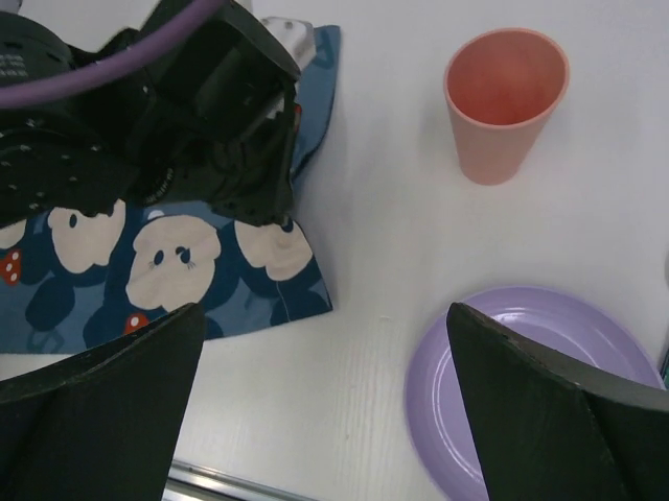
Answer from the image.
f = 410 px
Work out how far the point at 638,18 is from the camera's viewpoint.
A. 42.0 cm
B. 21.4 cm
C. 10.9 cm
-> A.
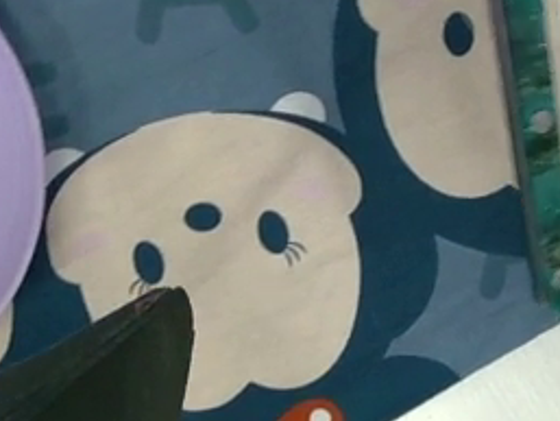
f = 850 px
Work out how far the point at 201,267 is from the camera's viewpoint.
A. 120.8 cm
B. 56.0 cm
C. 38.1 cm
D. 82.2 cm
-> C.
